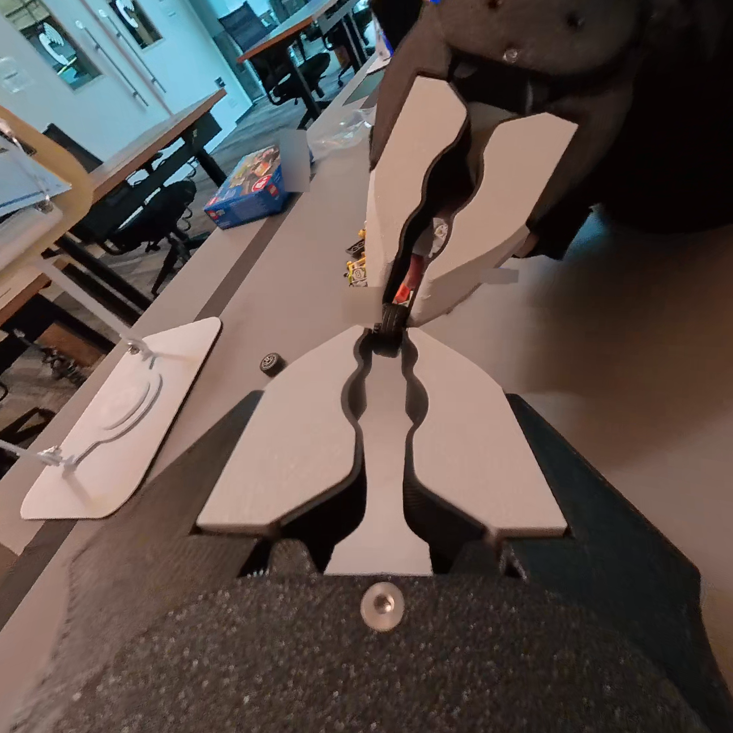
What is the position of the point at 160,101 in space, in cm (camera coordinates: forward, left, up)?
(462.4, 255.8, 331.7)

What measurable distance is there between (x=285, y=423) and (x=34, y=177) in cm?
39.2

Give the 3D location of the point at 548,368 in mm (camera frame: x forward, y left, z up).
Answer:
(210, -110, -2)

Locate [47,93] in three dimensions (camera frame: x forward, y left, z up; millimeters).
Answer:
(3764, 3165, 2728)

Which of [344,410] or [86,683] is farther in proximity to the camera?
[344,410]

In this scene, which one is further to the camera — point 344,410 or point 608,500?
point 344,410

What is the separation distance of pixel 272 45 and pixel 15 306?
273.8 cm

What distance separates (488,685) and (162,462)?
1.123 ft

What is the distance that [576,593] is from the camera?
0.053m

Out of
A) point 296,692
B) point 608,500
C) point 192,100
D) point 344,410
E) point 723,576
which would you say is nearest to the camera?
point 296,692

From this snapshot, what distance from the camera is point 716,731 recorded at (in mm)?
41

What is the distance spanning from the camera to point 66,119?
3906 mm

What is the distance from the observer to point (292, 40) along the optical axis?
8.832 feet

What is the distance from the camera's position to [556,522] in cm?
6.3

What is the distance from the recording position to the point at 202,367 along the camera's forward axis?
392 millimetres

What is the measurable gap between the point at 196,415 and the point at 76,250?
4.356ft

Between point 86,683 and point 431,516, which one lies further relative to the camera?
point 431,516

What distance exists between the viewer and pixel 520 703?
0.041 m

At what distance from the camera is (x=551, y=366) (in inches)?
8.24

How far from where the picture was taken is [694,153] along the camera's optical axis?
19.5cm

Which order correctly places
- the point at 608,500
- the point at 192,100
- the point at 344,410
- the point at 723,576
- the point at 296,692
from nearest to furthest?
the point at 296,692
the point at 608,500
the point at 344,410
the point at 723,576
the point at 192,100

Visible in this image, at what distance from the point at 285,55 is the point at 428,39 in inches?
136.89

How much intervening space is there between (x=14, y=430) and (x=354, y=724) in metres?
2.669
